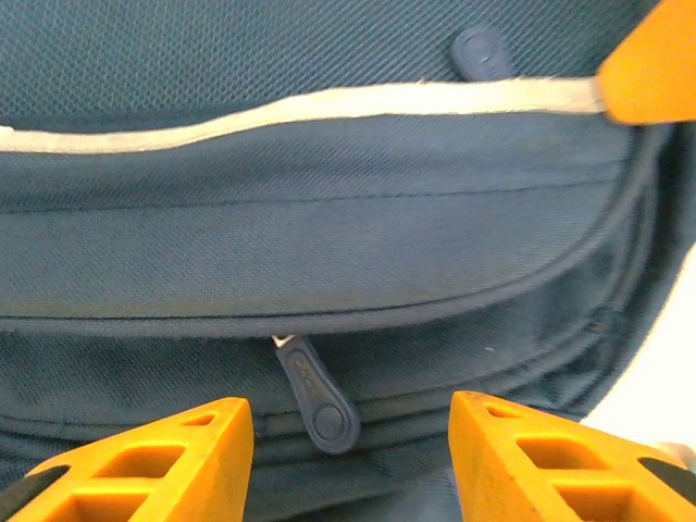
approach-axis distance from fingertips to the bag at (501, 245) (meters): 0.023
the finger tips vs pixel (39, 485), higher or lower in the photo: higher
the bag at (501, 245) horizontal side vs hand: right
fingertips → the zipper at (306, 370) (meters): 0.016
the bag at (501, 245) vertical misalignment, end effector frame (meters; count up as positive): +0.031
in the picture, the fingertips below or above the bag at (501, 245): below
